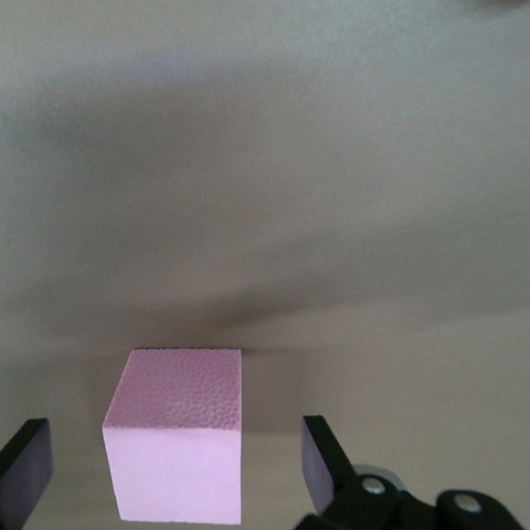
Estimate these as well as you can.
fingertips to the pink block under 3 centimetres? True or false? True
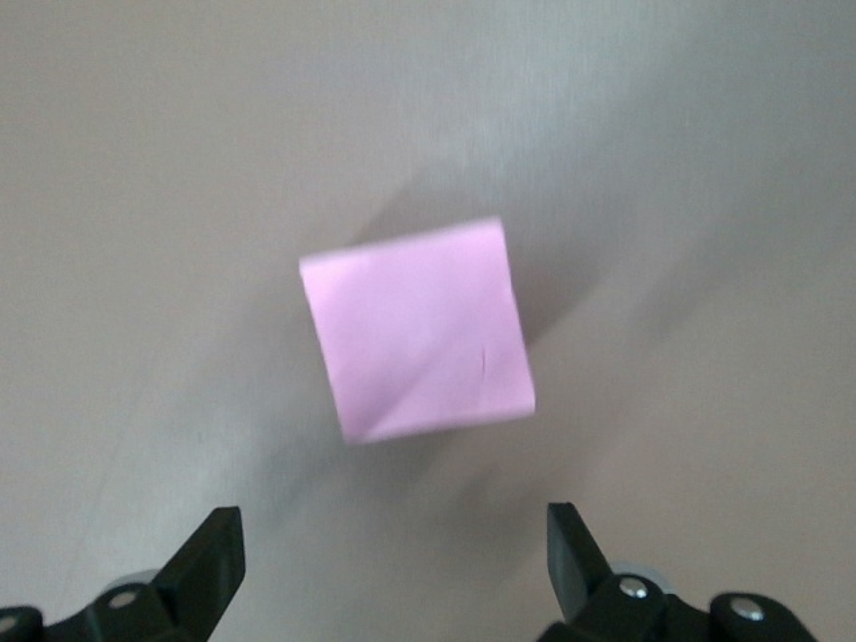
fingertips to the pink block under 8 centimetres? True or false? True
